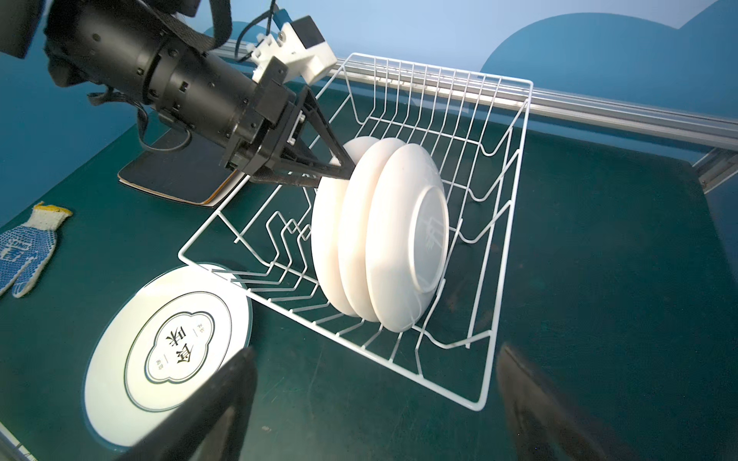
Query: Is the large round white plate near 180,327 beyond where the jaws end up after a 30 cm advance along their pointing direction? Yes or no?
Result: No.
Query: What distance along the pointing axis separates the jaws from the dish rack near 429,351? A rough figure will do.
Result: ~15 cm.
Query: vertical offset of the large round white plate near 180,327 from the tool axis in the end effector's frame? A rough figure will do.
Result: 20 cm down.
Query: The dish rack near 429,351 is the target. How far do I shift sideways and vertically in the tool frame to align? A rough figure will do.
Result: 7 cm right; 20 cm down.
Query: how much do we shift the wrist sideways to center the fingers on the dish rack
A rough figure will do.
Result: 7 cm right.
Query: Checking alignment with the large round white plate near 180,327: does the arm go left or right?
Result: Left.
